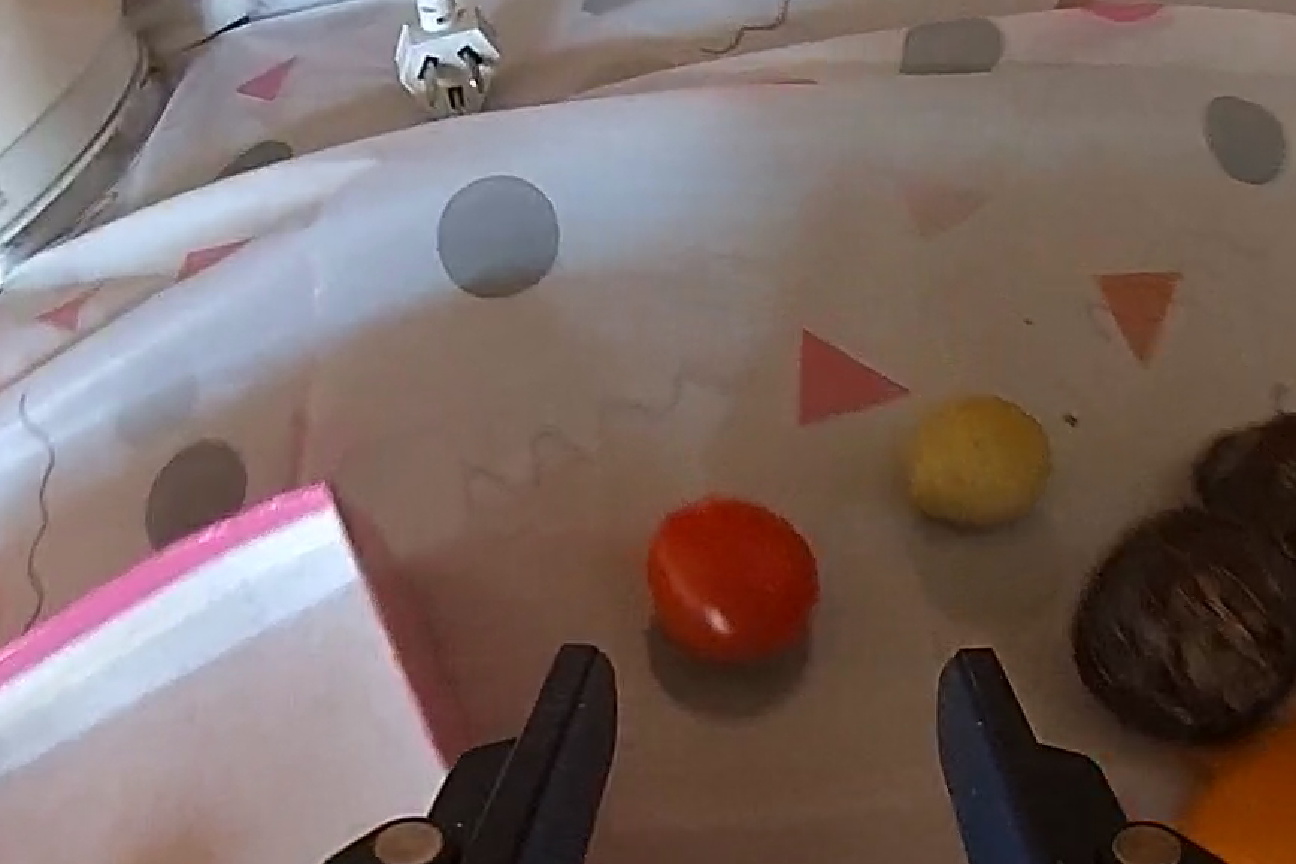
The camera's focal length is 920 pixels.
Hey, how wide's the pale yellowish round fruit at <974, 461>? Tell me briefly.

It measures about 0.028 metres.

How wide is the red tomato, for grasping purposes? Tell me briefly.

Best guess: 0.029 metres.

